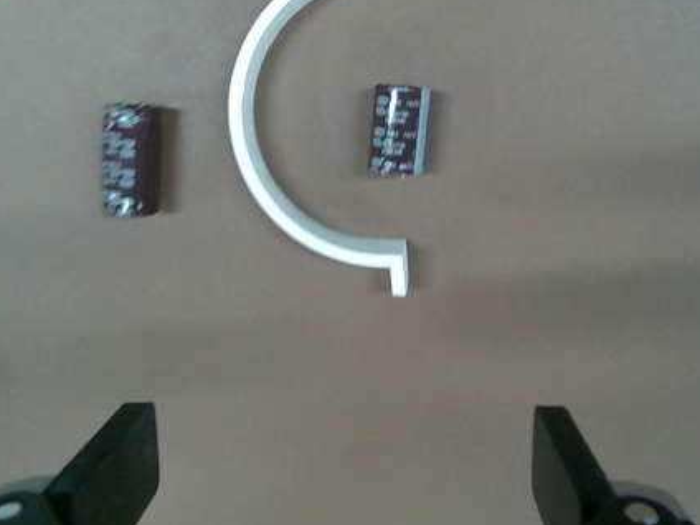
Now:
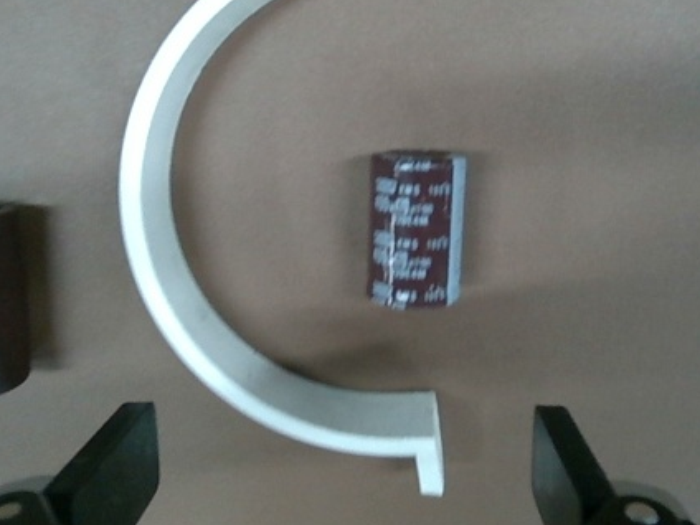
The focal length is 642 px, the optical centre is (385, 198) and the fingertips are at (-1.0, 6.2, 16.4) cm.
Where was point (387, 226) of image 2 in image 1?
[381, 123]
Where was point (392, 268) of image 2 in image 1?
[383, 148]
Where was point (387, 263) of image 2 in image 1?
[380, 145]
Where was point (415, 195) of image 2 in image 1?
[398, 105]
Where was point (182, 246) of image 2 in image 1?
[258, 138]
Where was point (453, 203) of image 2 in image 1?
[420, 112]
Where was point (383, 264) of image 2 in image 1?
[378, 146]
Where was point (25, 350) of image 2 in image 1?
[158, 194]
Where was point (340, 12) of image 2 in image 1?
[364, 2]
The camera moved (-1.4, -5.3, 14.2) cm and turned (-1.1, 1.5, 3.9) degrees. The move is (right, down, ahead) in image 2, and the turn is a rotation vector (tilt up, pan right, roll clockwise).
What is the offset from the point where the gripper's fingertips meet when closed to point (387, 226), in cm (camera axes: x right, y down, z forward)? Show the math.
Same point in image 1: (381, 123)
Lens distortion: small
Without the rotation = (381, 123) rotated by (1.1, -1.5, -3.9) degrees = (359, 111)
Parallax in y = 111 - 226 = -115 px
Pixels from centre = 111 - 198 = -87 px
Depth = (focal length · move down - pixels from centre · move ahead) / parallax = (642 · (-5.3) - (-87) · 14.2) / (-115) = (-3402.6 - (-1235.4)) / (-115) = -2167.2 / (-115) = 18.8 cm
Right of the camera = (x - centre x) · depth / focal length = (387 - 385) · 18.8 / 642 = 0.1 cm
Down from the camera = (y - centre y) · depth / focal length = (226 - 198) · 18.8 / 642 = 0.8 cm
Offset = (right, down, depth) - fingertips = (0.1, 0.8, 18.8) - (-1.0, 6.2, 16.4) = (1.1, -5.4, 2.4) cm
Would the fingertips close on that exact spot? no
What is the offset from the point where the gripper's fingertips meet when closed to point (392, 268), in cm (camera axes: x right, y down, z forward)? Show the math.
Same point in image 1: (383, 148)
Lens distortion: small
Without the rotation = (383, 148) rotated by (1.1, -1.5, -3.9) degrees = (362, 136)
Parallax in y = 136 - 268 = -132 px
Pixels from centre = 136 - 198 = -62 px
Depth = (focal length · move down - pixels from centre · move ahead) / parallax = (642 · (-5.3) - (-62) · 14.2) / (-132) = (-3402.6 - (-880.4)) / (-132) = -2522.2 / (-132) = 19.1 cm
Right of the camera = (x - centre x) · depth / focal length = (392 - 385) · 19.1 / 642 = 0.2 cm
Down from the camera = (y - centre y) · depth / focal length = (268 - 198) · 19.1 / 642 = 2.1 cm
Offset = (right, down, depth) - fingertips = (0.2, 2.1, 19.1) - (-1.0, 6.2, 16.4) = (1.2, -4.1, 2.7) cm
Would the fingertips close on that exact spot? no
